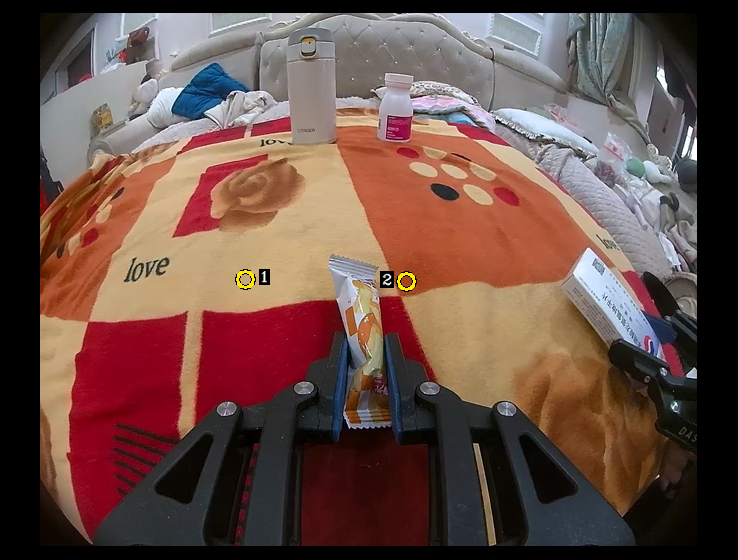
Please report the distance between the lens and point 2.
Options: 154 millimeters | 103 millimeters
154 millimeters
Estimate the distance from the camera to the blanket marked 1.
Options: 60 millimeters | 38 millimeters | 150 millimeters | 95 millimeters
150 millimeters
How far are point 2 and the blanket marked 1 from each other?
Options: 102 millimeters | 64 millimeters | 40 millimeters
102 millimeters
